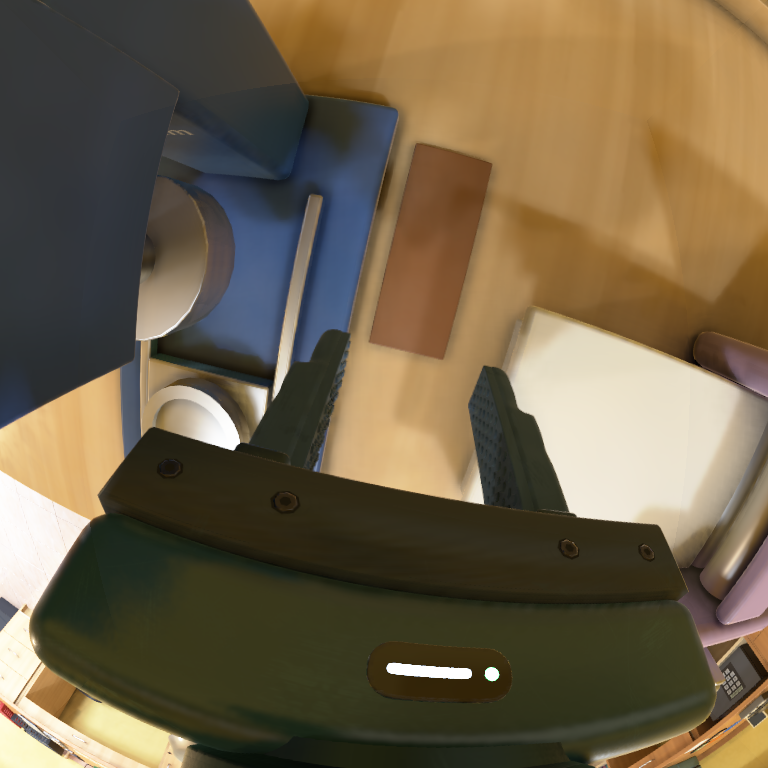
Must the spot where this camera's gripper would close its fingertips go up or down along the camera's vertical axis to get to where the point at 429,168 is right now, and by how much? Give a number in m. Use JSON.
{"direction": "up", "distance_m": 0.114}

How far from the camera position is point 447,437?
0.244m

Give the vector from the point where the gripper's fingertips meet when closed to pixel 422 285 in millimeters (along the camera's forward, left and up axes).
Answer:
(61, -10, 50)

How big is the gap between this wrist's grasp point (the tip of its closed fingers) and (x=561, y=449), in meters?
0.091

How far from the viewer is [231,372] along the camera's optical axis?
8.38 inches

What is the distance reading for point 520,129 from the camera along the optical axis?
18.5 centimetres

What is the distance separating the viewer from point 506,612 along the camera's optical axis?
0.048 m

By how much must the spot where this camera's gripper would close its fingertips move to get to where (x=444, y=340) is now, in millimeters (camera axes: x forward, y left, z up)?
(70, -24, 20)

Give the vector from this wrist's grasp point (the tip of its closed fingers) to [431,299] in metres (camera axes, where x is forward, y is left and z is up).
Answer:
(0.063, -0.016, 0.042)

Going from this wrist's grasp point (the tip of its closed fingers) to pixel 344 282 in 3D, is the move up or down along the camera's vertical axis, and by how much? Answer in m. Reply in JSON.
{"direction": "up", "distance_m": 0.048}

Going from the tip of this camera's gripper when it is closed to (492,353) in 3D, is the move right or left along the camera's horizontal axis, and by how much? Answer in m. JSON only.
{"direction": "right", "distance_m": 0.054}

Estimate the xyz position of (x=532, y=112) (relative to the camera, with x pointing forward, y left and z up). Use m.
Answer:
(0.181, -0.088, 0.162)

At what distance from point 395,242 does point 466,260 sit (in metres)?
0.041

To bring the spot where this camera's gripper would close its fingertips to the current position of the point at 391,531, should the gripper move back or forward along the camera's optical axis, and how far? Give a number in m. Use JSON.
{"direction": "back", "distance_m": 0.094}

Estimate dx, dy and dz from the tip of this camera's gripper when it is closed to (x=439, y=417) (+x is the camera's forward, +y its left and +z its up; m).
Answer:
(0.088, -0.023, -0.026)

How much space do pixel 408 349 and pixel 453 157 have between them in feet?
0.376

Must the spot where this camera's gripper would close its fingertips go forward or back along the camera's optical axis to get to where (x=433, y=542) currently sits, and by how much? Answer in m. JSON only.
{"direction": "back", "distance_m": 0.094}

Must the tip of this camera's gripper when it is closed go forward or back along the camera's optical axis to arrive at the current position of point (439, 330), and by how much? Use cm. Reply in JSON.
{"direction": "forward", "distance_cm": 6.8}

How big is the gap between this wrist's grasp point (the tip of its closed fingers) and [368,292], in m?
0.083

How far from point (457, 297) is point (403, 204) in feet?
0.199
